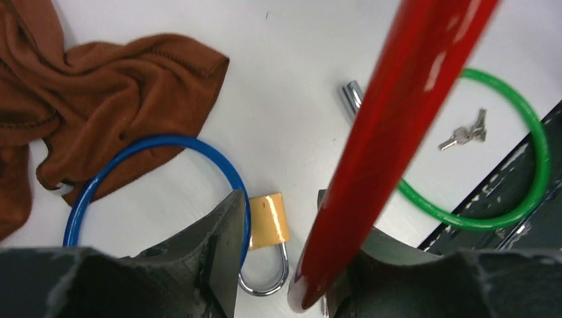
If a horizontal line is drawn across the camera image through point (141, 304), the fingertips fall above it.
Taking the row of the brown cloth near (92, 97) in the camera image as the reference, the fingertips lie below it.
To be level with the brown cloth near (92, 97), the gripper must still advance 6 in.
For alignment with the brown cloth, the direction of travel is left.
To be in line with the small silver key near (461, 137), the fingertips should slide 8 in to the right.
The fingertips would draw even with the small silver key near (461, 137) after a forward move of 6 in.
